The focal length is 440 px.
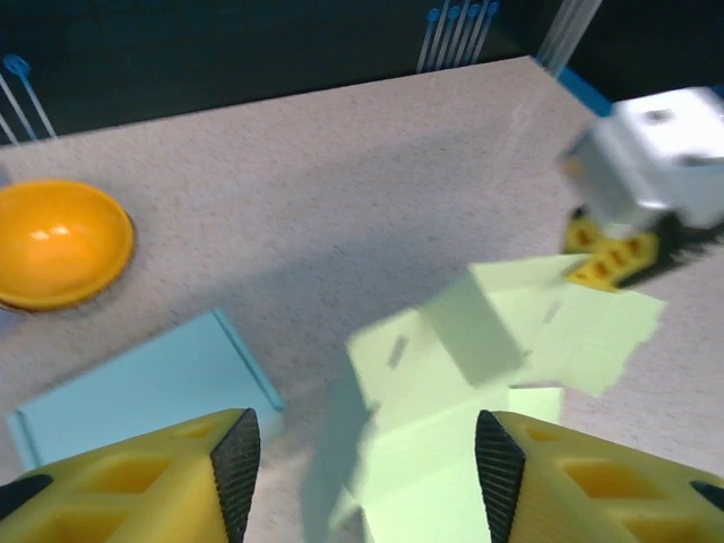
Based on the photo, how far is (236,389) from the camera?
324 millimetres

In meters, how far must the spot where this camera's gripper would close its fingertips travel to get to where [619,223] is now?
0.13

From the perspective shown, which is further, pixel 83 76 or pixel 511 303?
pixel 83 76

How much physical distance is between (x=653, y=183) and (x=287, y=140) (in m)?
0.46

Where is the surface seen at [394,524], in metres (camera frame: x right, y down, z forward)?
(0.021, 0.166, 0.286)

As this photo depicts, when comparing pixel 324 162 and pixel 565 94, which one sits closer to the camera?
pixel 324 162

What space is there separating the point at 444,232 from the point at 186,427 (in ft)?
1.46

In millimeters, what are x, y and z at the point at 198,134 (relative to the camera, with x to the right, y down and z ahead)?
(-197, -165, 529)

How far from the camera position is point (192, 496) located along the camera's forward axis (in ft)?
0.20

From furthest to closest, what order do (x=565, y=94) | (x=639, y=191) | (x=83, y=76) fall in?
1. (x=565, y=94)
2. (x=83, y=76)
3. (x=639, y=191)

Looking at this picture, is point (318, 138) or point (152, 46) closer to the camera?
point (152, 46)

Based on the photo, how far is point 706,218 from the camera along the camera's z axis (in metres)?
0.14

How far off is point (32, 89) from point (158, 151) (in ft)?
0.42

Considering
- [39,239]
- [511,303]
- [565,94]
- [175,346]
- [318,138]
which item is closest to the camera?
[511,303]

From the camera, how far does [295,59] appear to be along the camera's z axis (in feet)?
1.85

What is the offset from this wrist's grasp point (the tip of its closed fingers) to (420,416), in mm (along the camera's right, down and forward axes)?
(36, 59, 189)

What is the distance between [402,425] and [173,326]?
0.23 metres

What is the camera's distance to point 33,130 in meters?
0.47

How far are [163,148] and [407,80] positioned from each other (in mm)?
367

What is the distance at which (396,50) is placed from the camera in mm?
629

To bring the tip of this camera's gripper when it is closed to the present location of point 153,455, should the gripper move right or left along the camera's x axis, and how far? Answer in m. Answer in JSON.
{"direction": "left", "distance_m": 0.035}

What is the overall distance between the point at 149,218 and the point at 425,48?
1.526 feet

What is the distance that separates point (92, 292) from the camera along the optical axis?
32.4 centimetres

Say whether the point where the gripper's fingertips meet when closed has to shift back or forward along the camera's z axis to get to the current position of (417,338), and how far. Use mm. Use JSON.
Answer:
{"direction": "forward", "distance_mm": 124}

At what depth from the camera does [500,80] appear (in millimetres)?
702

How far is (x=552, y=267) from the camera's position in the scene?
9.37 inches

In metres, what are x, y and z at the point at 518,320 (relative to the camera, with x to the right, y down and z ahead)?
(0.104, 0.033, 0.292)
